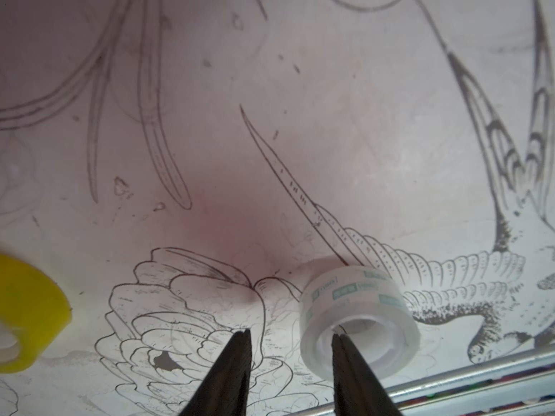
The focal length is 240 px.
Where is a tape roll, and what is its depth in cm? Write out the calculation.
Location: (14, 305)
Edge pixels: (15, 259), (15, 371)
Size in pixels = 371 - 259 = 112 px
Physical size ≈ 4.6 cm
Distance = focal length × physical size / size in pixels = 240 × 4.6 / 112 = 9.9 cm
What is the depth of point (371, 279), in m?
0.09
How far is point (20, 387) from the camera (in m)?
0.14
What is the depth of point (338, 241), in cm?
9.4
